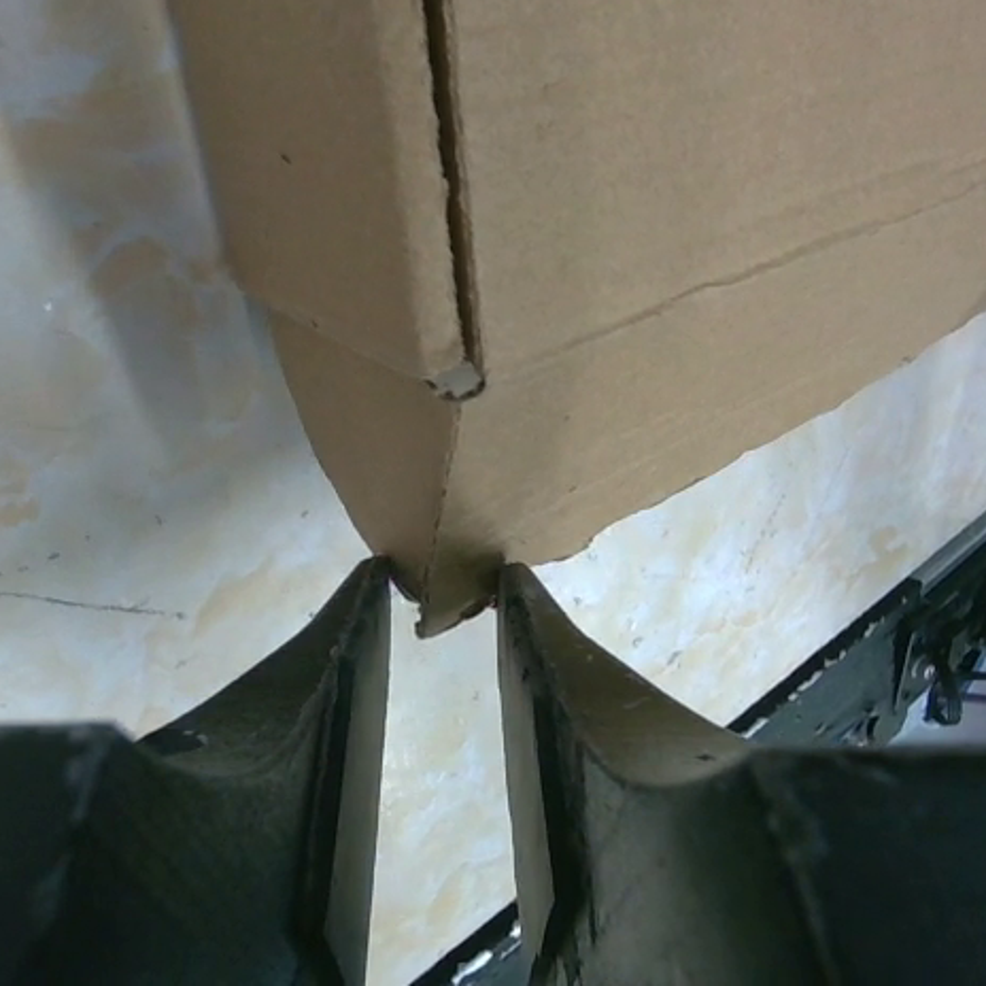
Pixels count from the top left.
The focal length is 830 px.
Is the cardboard box @ (576, 230) on the gripper's line, within 3.2 centimetres?
No.
please estimate depth for the cardboard box @ (576, 230)
Give it in centimeters. No need to be exact.
About 10 centimetres.
